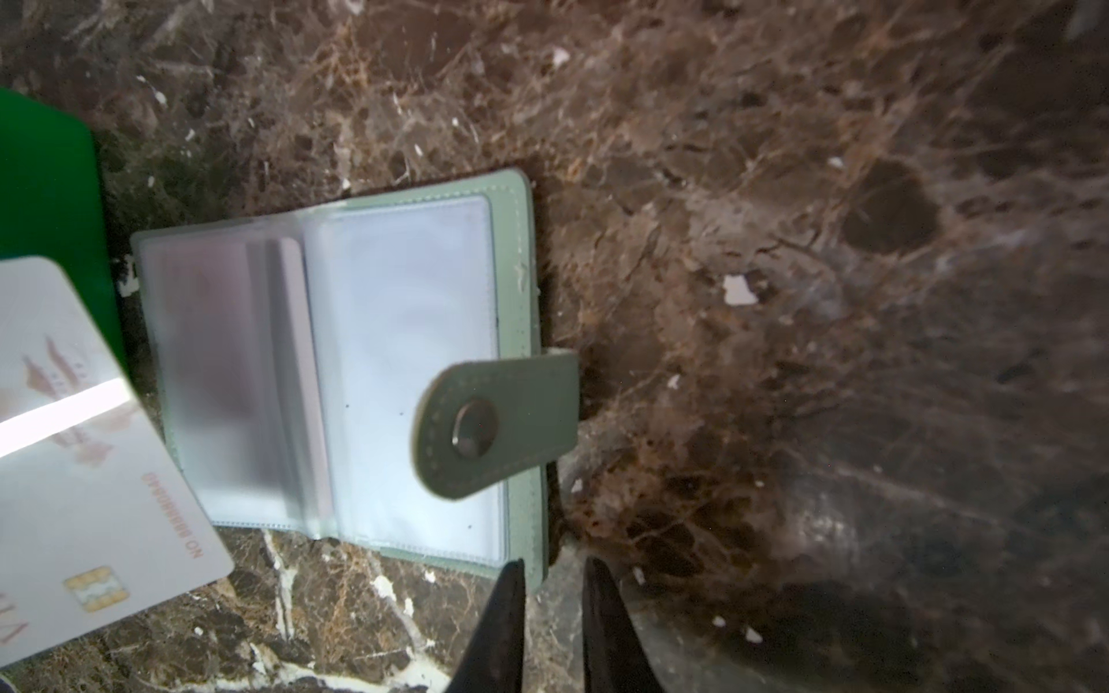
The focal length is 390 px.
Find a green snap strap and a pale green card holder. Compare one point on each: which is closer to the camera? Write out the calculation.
Green snap strap: pixel (498, 410), depth ≈ 7.0 cm
Pale green card holder: pixel (240, 304), depth ≈ 12.6 cm
Comparison: 7.0 < 12.6
Answer: green snap strap
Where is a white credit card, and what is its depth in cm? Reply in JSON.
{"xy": [110, 542], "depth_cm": 9.9}
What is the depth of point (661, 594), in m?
0.103
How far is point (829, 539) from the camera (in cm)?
8.8
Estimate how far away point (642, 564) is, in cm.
10.4
